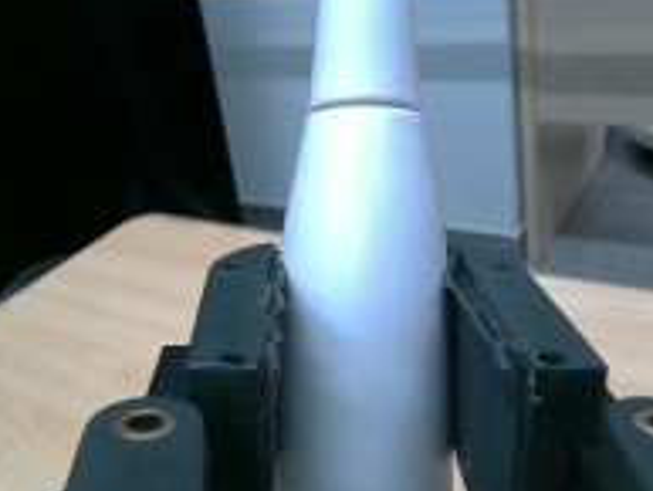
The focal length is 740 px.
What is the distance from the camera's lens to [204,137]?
1.524 metres

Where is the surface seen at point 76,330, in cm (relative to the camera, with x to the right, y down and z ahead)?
(-17.8, 6.0, 51.4)

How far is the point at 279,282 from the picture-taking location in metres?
0.098

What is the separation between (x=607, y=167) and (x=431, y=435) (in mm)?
1858

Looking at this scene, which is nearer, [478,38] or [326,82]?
[326,82]

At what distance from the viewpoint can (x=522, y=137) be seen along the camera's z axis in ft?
4.609

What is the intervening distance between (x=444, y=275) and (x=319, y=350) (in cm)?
2.2

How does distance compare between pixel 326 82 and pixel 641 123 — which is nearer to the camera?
pixel 326 82

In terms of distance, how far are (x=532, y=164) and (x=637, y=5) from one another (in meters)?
0.332

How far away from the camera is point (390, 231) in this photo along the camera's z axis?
0.319ft

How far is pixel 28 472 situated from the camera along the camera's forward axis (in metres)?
0.393

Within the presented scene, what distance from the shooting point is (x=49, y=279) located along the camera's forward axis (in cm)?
59.1

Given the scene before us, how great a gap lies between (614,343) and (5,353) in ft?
1.294

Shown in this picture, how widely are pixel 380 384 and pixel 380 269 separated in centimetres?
1.5

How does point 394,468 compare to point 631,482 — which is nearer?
point 631,482

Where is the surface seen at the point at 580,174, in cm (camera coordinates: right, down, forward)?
(57.8, -16.2, 170.8)

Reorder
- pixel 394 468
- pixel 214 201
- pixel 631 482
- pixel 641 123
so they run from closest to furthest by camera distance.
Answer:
pixel 631 482
pixel 394 468
pixel 641 123
pixel 214 201

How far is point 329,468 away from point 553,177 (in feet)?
4.987

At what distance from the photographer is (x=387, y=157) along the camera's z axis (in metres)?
0.102

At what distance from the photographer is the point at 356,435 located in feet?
0.300

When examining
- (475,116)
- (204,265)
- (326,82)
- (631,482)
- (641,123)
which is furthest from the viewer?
(475,116)

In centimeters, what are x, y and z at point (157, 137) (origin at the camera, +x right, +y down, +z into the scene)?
(-35.0, -22.4, 151.3)

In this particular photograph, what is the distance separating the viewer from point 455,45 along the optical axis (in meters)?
1.366
